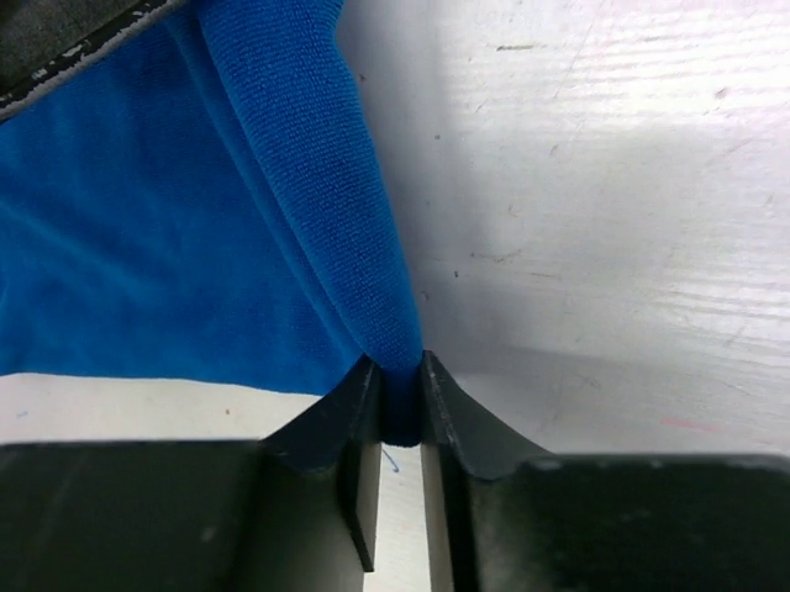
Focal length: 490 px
lateral delta fingertips to the blue cloth at pixel (199, 228)
Report lengths in millimeters. No need to be exact. Answer: 77 mm left
